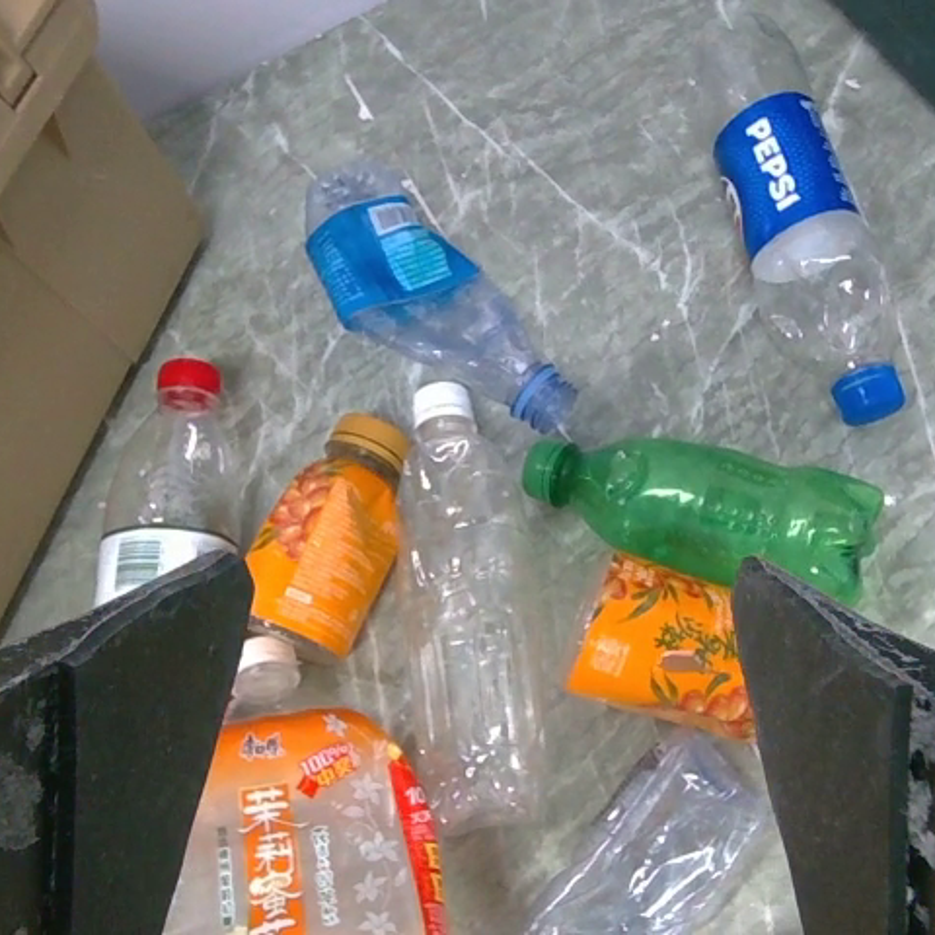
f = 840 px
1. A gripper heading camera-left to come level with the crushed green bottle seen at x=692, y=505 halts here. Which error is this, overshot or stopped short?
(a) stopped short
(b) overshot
b
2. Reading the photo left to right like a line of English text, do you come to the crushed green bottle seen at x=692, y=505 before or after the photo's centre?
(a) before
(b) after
b
